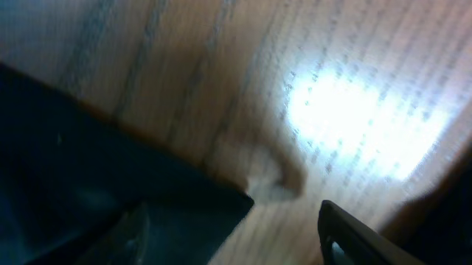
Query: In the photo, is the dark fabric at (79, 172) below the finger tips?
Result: No
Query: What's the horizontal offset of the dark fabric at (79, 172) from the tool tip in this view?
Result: Left by 5.4 centimetres
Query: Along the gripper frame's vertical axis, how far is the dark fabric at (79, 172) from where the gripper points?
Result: Up by 2.3 centimetres
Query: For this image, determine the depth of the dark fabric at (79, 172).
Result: 8.4 centimetres
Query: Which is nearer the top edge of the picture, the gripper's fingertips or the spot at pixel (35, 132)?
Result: The spot at pixel (35, 132)
